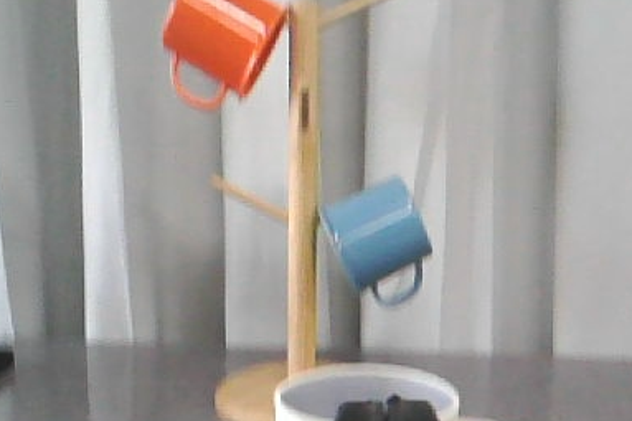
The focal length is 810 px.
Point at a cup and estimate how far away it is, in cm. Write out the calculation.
Pixel: (220, 25)
Edges: (167, 16), (261, 68)
Apparent size = sqrt((261 - 167)**2 + (68 - 16)**2) = 107 px
Real size ~ 7.2 cm
Distance = focal length * real size / apparent size = 810 * 7.2 / 107 = 54.5 cm
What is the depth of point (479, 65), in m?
0.732
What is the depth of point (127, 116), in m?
0.752
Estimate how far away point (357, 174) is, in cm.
79.4
